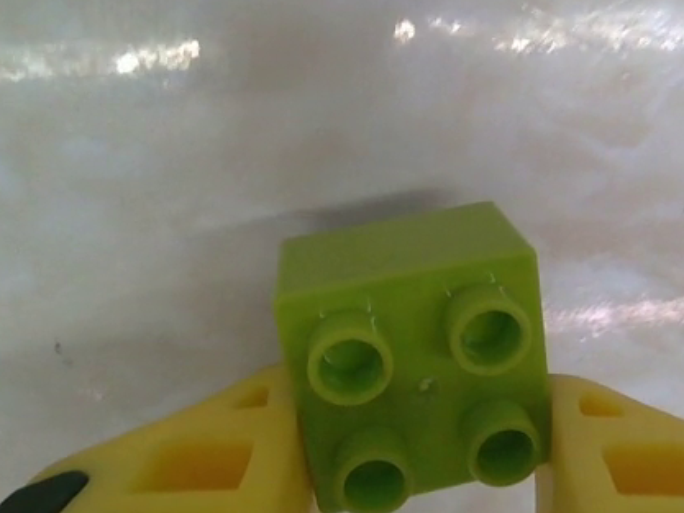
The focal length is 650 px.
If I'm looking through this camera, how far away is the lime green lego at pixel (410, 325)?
Looks like 7.7 cm.
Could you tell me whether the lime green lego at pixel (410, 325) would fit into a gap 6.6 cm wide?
Yep.
